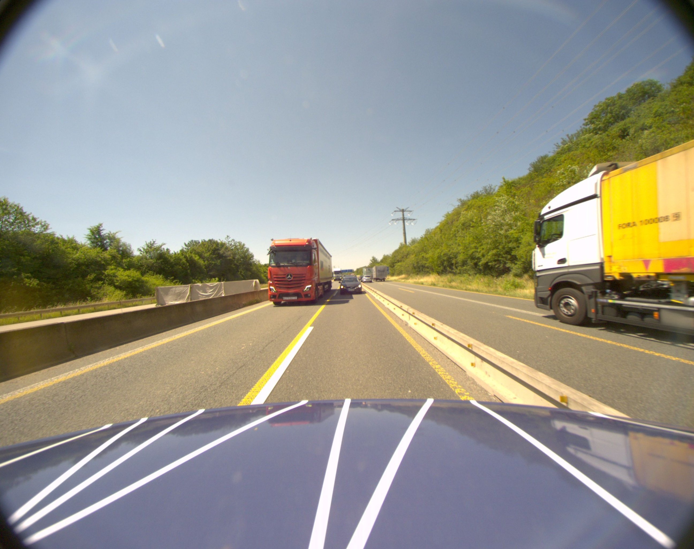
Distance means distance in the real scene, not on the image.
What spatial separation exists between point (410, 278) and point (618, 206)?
41614mm

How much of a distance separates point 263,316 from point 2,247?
1195 inches

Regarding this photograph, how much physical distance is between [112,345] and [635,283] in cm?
1185

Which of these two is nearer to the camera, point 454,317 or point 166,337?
point 166,337

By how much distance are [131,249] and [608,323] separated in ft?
158

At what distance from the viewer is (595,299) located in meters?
5.76

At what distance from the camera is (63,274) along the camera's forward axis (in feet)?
86.2

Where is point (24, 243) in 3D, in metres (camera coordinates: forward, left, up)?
(25.22, 33.48, 3.53)

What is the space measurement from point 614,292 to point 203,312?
12.8m

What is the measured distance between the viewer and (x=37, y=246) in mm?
26335

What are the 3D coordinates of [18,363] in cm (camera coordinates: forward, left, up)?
(441, 596, -155)

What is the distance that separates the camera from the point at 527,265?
16664mm

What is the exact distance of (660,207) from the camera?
4.47 metres

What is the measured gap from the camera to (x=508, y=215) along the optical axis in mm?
19867

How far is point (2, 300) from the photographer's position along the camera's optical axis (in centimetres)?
1997

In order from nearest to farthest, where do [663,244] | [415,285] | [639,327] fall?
[663,244], [639,327], [415,285]

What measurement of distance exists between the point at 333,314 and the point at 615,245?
848 centimetres

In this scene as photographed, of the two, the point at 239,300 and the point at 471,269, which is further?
the point at 471,269

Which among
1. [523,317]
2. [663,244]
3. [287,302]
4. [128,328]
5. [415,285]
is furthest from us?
[415,285]

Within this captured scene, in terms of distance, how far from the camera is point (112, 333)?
6211 millimetres

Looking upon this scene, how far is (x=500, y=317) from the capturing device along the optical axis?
8418 millimetres

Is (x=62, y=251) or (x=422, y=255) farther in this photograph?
(x=422, y=255)

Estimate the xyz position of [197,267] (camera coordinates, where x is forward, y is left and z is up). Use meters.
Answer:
(50.78, 31.46, 1.93)
